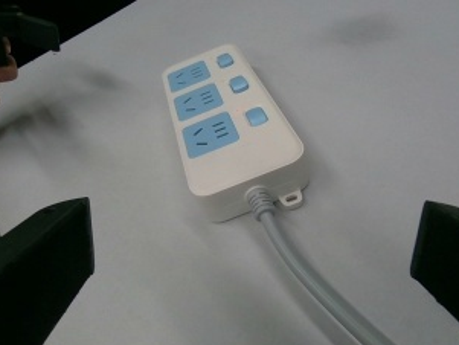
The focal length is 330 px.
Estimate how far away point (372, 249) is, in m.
0.167
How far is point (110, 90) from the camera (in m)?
0.371
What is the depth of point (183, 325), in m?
0.171
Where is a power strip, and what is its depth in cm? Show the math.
Position in the image: (238, 142)
Edge pixels: (178, 146), (286, 119)
Size in the image = √((286 − 178)² + (146 − 119)²) = 111 px
Physical size ≈ 7.1 cm
Distance = focal length × physical size / size in the image = 330 × 7.1 / 111 = 21.1 cm
